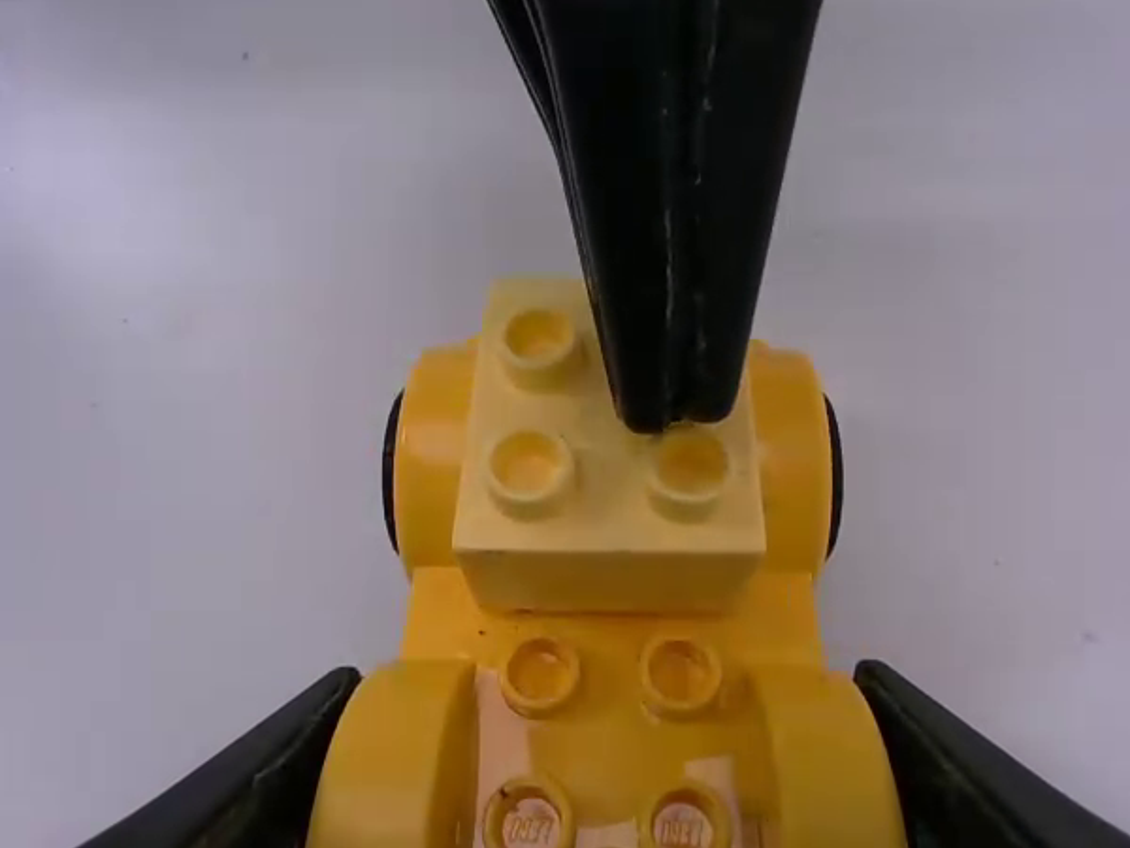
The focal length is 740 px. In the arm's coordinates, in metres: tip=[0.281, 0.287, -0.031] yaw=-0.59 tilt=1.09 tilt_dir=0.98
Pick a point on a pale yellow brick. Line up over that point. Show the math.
Pale yellow brick: pixel (607, 538)
Spot straight below the gripper: (610, 709)
Offset right in the picture: about 0.000 m
Offset up in the picture: about 0.011 m
Picture right, in the arm's axes = (cos(yaw), sin(yaw)) = (cos(-0.59), sin(-0.59)) = (0.831, -0.556)
Picture up, in the arm's axes = (-sin(yaw), cos(yaw)) = (0.556, 0.831)
Move = offset right * picture right + offset up * picture up = 0.000 * (0.831, -0.556) + 0.011 * (0.556, 0.831) = (0.006, 0.009) m
Goal = tip + move = (0.281, 0.287) + (0.006, 0.009) = (0.287, 0.296) m
Distance to move = sqrt(0.006^2 + 0.009^2) = 0.011 m
Lined up to begin with (within 0.02 m)? 0.011 < 0.02, so yes
